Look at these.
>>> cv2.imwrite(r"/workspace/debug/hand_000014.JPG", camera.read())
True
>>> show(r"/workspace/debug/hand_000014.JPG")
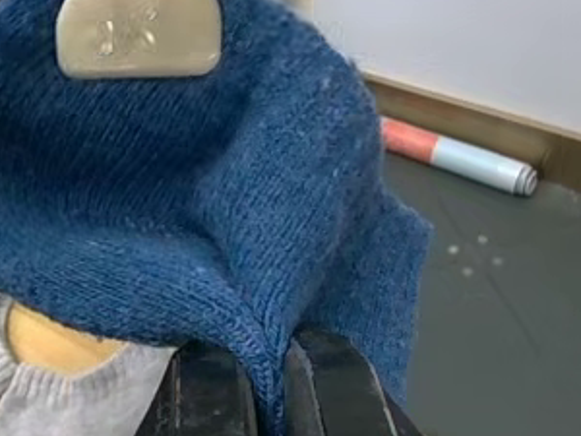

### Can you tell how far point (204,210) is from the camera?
approximately 10.9 cm

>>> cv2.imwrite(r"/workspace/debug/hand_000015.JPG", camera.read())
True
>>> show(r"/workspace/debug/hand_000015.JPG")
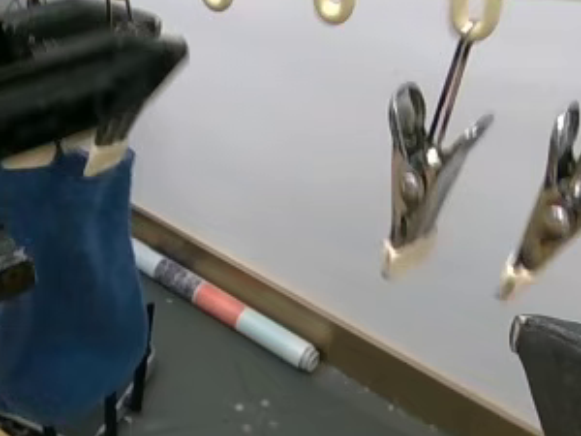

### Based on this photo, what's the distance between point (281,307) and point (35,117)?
approximately 112.1 cm

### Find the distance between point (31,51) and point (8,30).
approximately 0.9 cm

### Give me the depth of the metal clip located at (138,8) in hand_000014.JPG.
approximately 10.5 cm

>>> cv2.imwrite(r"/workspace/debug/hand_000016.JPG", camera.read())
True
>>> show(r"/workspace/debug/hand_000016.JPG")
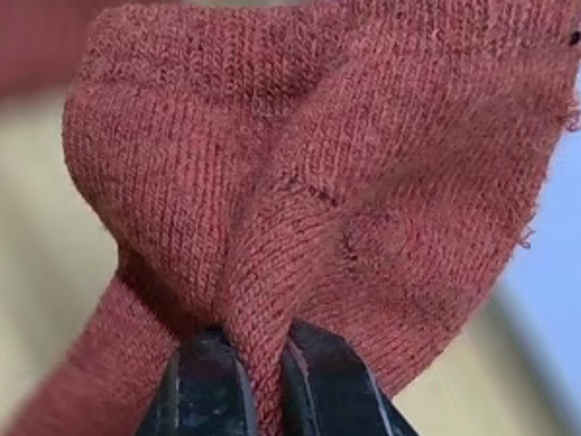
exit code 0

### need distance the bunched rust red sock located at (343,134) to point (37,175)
approximately 12.9 cm

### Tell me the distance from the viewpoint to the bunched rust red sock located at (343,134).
approximately 10.2 cm

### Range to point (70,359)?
approximately 11.9 cm

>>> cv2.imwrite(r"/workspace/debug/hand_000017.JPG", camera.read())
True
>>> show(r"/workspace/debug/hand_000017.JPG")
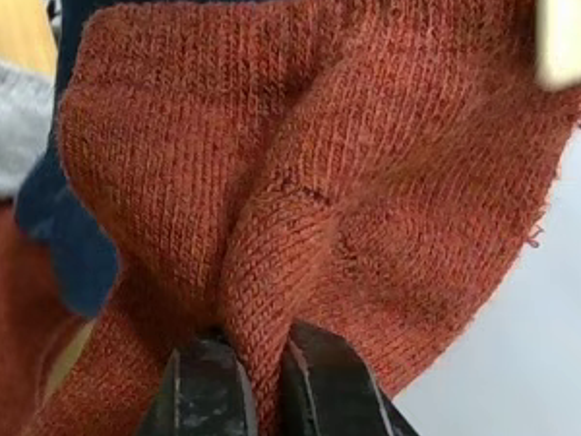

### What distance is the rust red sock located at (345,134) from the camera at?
approximately 9.8 cm

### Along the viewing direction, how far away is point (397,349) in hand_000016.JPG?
approximately 11.4 cm

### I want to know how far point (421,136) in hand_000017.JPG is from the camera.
approximately 10.2 cm

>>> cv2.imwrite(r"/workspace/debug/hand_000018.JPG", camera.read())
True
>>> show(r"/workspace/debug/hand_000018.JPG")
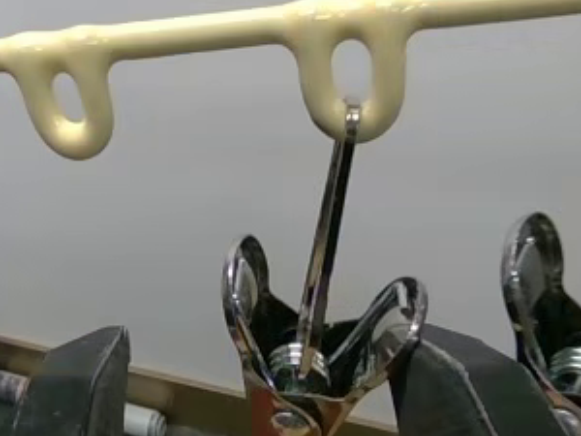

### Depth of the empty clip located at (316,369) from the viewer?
approximately 11.5 cm

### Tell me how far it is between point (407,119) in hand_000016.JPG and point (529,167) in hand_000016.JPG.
approximately 2.2 cm

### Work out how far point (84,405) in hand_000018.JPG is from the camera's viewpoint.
approximately 7.4 cm

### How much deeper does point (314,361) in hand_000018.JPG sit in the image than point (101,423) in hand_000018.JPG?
approximately 3.8 cm

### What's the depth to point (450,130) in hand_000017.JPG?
approximately 10.4 cm

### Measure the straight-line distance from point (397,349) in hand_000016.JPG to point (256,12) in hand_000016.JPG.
approximately 5.6 cm

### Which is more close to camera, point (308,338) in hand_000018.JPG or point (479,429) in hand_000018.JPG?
point (479,429) in hand_000018.JPG

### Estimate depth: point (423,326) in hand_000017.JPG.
approximately 11.5 cm

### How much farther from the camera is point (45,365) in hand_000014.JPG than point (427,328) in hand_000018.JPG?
21.9 cm

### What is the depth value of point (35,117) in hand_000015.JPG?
approximately 20.3 cm

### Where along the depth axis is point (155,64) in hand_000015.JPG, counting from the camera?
approximately 23.1 cm

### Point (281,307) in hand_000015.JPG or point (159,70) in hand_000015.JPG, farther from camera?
point (281,307) in hand_000015.JPG

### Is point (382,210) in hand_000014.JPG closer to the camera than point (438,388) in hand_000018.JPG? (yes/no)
no

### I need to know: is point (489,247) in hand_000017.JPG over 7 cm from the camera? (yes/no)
yes

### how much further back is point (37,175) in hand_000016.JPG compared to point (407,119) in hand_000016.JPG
approximately 10.3 cm

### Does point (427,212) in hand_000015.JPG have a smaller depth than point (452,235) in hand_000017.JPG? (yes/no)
no

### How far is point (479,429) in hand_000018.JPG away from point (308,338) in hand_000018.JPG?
approximately 4.3 cm

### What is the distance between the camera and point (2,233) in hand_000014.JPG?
approximately 10.3 cm

